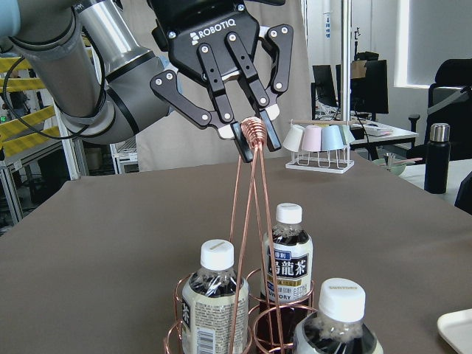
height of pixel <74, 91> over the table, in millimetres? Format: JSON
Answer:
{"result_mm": 367}
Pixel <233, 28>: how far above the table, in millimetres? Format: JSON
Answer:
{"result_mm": 408}
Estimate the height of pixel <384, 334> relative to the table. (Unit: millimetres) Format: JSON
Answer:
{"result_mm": 0}
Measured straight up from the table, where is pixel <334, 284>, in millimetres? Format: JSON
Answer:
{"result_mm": 211}
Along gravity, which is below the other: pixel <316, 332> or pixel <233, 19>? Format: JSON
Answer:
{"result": "pixel <316, 332>"}
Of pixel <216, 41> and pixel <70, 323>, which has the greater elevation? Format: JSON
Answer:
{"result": "pixel <216, 41>"}
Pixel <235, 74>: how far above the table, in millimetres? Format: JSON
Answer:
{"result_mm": 371}
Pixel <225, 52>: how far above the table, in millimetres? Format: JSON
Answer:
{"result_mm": 390}
